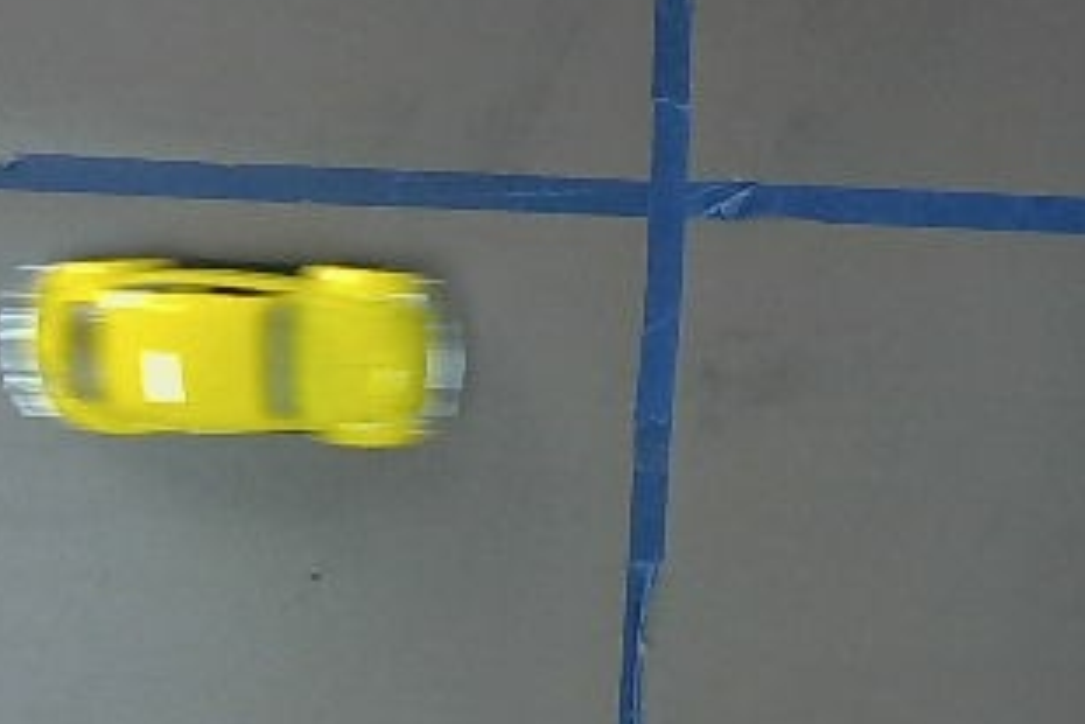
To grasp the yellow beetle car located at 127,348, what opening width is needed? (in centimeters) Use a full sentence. A grasp on the yellow beetle car located at 127,348 requires a jaw opening of about 4.3 centimeters.
